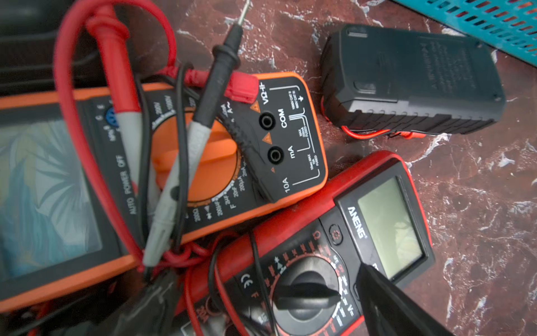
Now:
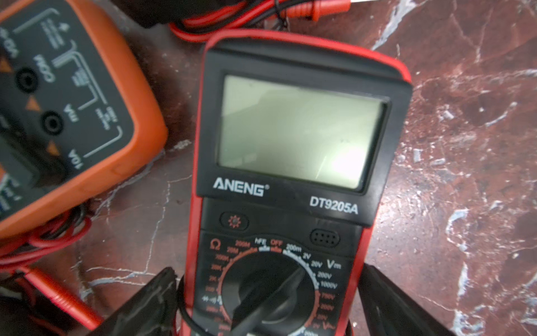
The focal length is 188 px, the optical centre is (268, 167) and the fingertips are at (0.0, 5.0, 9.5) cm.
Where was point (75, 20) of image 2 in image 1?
[306, 97]
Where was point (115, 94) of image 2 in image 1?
[319, 148]
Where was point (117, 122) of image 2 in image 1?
[318, 166]
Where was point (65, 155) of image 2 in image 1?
[280, 181]
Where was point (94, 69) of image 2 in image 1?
[311, 129]
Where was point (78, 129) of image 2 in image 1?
[293, 164]
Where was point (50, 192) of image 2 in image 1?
[261, 206]
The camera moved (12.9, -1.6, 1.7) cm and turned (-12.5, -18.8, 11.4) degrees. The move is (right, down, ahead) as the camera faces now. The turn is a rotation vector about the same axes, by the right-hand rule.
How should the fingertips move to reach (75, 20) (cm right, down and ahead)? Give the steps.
In image 1: (306, 97)
Lens distortion: small
Without the rotation = (306, 97) rotated by (12.5, 18.8, -11.4) degrees = (363, 16)
Parallax in x = 363 - 75 = 288 px
Pixels from centre = 363 - 268 = 95 px
Depth = (focal length * move right - pixels from centre * move ahead) / parallax = (188 * 12.9 - 95 * 1.7) / 288 = (2425.2 - 161.5) / 288 = 2263.7 / 288 = 7.9 cm
Right of the camera ≈ -8.1 cm
Down from the camera ≈ -5.8 cm
Offset = (right, down, depth) - fingertips = (-8.1, -5.8, 7.9) - (0.0, 5.0, 9.5) = (-8.1, -10.8, -1.6) cm
Would the fingertips close on that exact spot? no
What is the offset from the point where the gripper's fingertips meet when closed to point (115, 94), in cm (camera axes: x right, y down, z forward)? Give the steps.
In image 1: (319, 148)
Lens distortion: small
Without the rotation = (319, 148) rotated by (12.5, 18.8, -11.4) degrees = (389, 79)
Parallax in x = 389 - 115 = 274 px
Pixels from centre = 389 - 268 = 121 px
Depth = (focal length * move right - pixels from centre * move ahead) / parallax = (188 * 12.9 - 121 * 1.7) / 274 = (2425.2 - 205.7) / 274 = 2219.5 / 274 = 8.1 cm
Right of the camera ≈ -6.6 cm
Down from the camera ≈ -2.9 cm
Offset = (right, down, depth) - fingertips = (-6.6, -2.9, 8.1) - (0.0, 5.0, 9.5) = (-6.6, -7.9, -1.4) cm
Would the fingertips close on that exact spot? no
